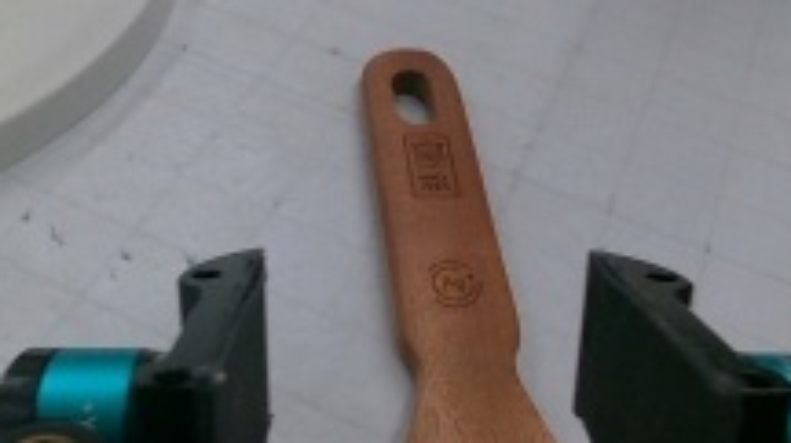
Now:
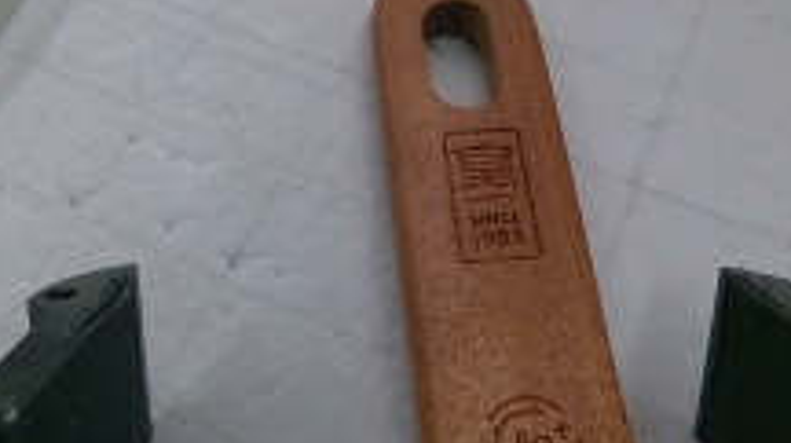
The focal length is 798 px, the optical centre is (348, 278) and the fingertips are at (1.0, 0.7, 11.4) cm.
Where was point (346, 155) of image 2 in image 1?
[345, 153]
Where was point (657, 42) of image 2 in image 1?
[530, 105]
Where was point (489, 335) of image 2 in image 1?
[429, 231]
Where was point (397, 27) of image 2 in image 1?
[377, 81]
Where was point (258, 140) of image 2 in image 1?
[290, 142]
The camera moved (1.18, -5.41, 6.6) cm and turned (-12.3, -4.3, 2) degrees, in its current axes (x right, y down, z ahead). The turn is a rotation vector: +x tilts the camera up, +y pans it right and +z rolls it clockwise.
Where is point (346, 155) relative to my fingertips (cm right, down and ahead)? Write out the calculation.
Same point in image 1: (345, 153)
Lens distortion: small
With the camera's turn undone = (345, 153) rotated by (12.3, 4.3, -2) degrees = (399, -33)
Shift in y = -33 − 155 = -188 px
Pixels from centre = -33 − 278 = -311 px
Depth = (focal length × move down − pixels from centre × move ahead) / shift = (798 × (-5.41) − (-311) × 6.6) / (-188) = (-4317.18 − (-2052.6)) / (-188) = -2264.58 / (-188) = 12.0 cm
Right of the camera = (x − centre x) × depth / focal length = (346 − 348) × 12.0 / 798 = 0.0 cm
Down from the camera = (y − centre y) × depth / focal length = (155 − 278) × 12.0 / 798 = -1.8 cm
Offset = (right, down, depth) − fingertips = (0.0, -1.8, 12.0) − (1.0, 0.7, 11.4) = (-1.0, -2.5, 0.6) cm
Would closing now pinch that exact spot? no
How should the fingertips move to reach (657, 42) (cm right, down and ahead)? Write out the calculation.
Same point in image 1: (530, 105)
Lens distortion: small
With the camera's turn undone = (530, 105) rotated by (12.3, 4.3, -2) degrees = (601, -100)
Shift in y = -100 − 42 = -142 px
Pixels from centre = -100 − 278 = -378 px
Depth = (focal length × move down − pixels from centre × move ahead) / shift = (798 × (-5.41) − (-378) × 6.6) / (-142) = (-4317.18 − (-2494.8)) / (-142) = -1822.38 / (-142) = 12.8 cm
Right of the camera = (x − centre x) × depth / focal length = (657 − 348) × 12.8 / 798 = 5.0 cm
Down from the camera = (y − centre y) × depth / focal length = (42 − 278) × 12.8 / 798 = -3.8 cm
Offset = (right, down, depth) − fingertips = (5.0, -3.8, 12.8) − (1.0, 0.7, 11.4) = (4.0, -4.5, 1.4) cm
Would closing now pinch that exact spot? no
